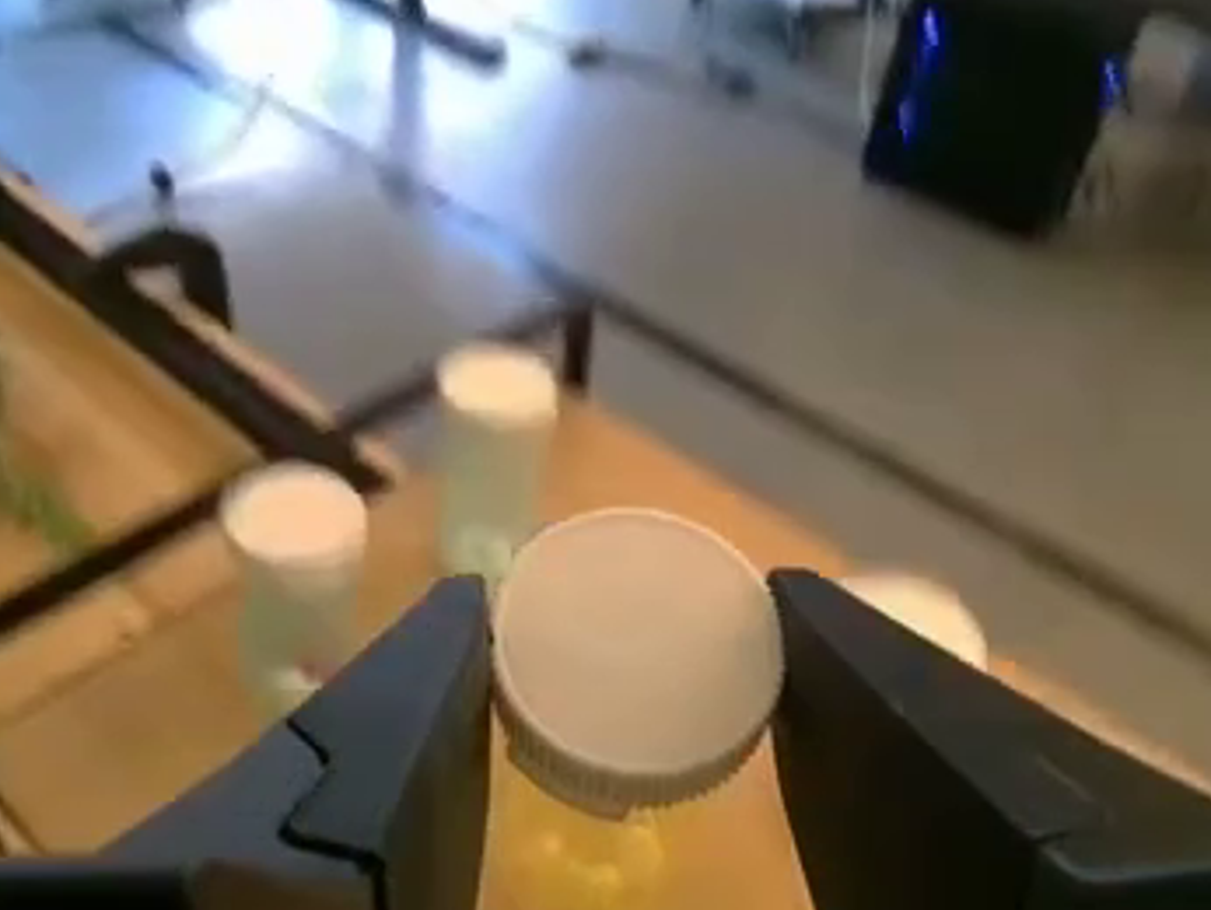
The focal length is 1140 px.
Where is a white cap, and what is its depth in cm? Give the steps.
Pixel: (638, 645)
Endpoints: (606, 513), (664, 801)
Size in pixels = √((664 − 606)² + (801 − 513)²) = 294 px
Physical size ≈ 2.6 cm
Depth = focal length × physical size ÷ size in pixels = 1140 × 2.6 ÷ 294 = 10.1 cm
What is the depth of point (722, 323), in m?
2.322
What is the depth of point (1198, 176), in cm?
302.1
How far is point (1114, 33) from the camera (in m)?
2.411
